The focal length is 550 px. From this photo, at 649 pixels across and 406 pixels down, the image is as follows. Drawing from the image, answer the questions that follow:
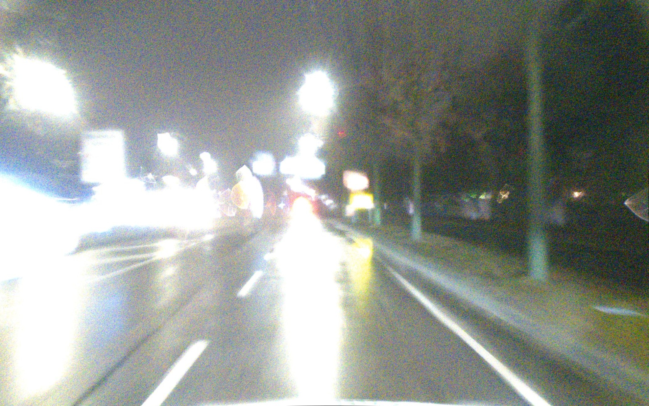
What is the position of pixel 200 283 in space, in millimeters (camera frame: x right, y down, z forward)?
(-2431, 1493, 10258)

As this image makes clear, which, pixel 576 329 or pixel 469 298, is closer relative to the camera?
pixel 576 329

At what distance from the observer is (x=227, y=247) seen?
18558mm

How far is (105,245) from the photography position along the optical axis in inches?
693

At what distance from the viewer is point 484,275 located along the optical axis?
10.4m

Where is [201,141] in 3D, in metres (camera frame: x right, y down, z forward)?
(-7.84, -3.36, 33.30)

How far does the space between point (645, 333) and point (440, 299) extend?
3.41 m

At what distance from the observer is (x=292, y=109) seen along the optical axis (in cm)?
7297

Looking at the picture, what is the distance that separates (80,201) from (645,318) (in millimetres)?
20308

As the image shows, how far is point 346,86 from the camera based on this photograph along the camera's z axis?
32088 mm

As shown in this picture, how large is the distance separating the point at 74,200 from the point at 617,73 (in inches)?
899

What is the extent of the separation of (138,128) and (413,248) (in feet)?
40.9

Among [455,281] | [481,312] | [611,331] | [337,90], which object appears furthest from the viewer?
[337,90]

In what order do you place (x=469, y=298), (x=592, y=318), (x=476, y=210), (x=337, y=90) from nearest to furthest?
1. (x=592, y=318)
2. (x=469, y=298)
3. (x=337, y=90)
4. (x=476, y=210)

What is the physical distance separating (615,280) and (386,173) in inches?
948

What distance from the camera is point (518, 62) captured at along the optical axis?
37.0 ft

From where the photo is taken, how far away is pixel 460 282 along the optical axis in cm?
978

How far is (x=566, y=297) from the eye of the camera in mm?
8461

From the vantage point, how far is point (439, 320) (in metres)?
7.25

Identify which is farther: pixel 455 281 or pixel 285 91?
pixel 285 91

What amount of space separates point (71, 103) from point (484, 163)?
3052 cm

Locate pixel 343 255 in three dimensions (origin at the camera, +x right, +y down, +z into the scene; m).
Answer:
(0.85, 3.32, 33.83)
